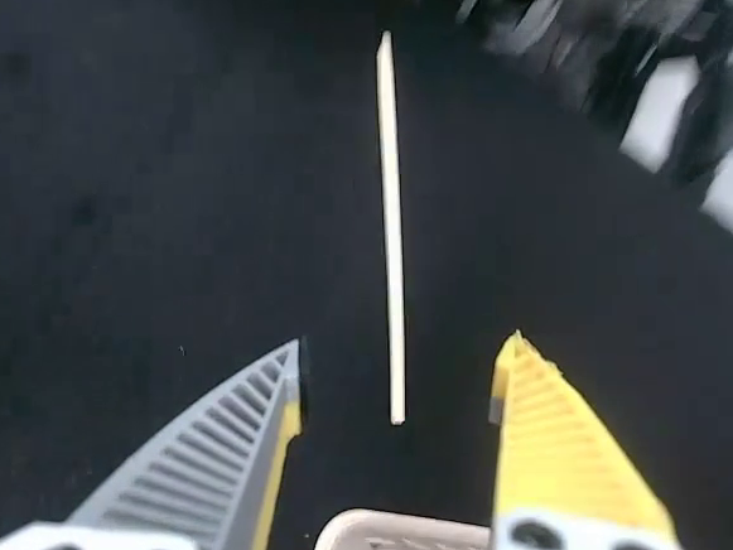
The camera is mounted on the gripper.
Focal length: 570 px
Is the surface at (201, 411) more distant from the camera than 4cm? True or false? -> true
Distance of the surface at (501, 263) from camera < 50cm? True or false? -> true
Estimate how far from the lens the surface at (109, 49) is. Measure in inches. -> 9.7in
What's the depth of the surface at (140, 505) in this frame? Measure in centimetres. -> 8.2cm
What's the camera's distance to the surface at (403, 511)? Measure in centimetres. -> 26.4cm
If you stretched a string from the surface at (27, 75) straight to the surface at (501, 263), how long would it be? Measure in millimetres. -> 235mm
